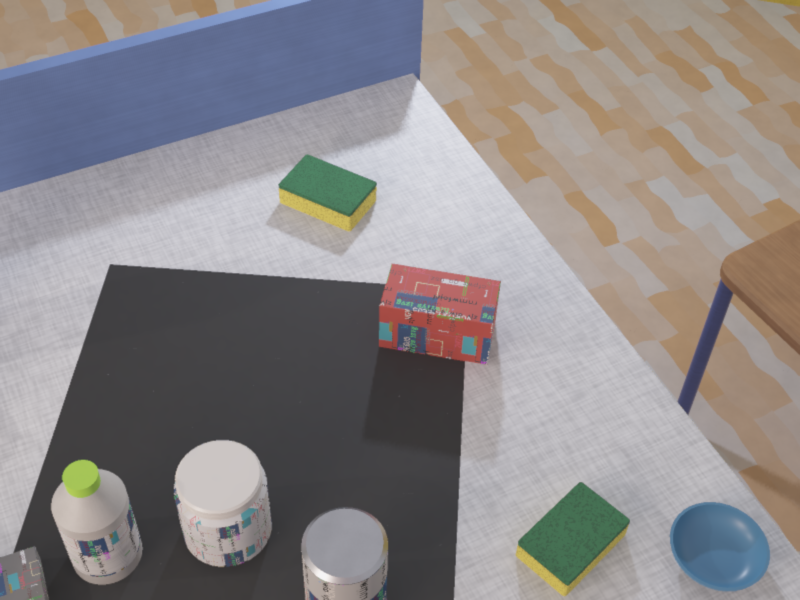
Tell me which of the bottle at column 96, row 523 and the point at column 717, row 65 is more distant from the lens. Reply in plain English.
My answer is the point at column 717, row 65.

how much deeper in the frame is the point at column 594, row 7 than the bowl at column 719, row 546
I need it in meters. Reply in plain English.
The point at column 594, row 7 is 2.03 m farther back.

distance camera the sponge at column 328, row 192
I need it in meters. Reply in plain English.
That's 1.36 m.

